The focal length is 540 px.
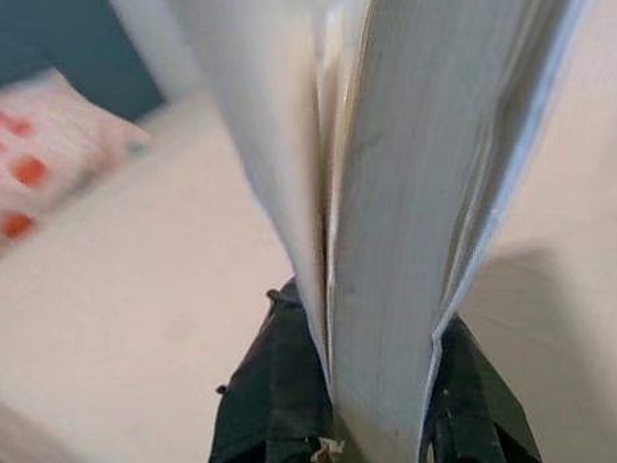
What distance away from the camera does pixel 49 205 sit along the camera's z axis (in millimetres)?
999

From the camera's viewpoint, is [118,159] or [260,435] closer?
[260,435]

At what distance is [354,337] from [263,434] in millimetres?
16

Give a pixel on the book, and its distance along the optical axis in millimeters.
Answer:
(432,163), 62 millimeters

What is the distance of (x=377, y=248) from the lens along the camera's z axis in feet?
0.214

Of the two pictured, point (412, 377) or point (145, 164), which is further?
point (145, 164)

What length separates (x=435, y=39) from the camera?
0.062 m

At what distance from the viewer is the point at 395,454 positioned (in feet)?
0.228

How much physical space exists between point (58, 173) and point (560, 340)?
0.985 metres

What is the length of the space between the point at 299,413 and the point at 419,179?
3.1 cm

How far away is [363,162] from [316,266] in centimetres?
1.5

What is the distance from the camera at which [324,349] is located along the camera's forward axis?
0.227 ft

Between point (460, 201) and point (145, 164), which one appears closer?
point (460, 201)

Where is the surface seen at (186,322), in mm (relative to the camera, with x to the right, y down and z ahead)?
(-91, 68, 401)

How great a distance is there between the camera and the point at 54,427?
1.235ft

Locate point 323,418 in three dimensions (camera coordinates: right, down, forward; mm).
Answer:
(2, 22, 63)

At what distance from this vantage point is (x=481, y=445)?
0.202 ft

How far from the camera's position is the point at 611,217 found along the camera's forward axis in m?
0.278
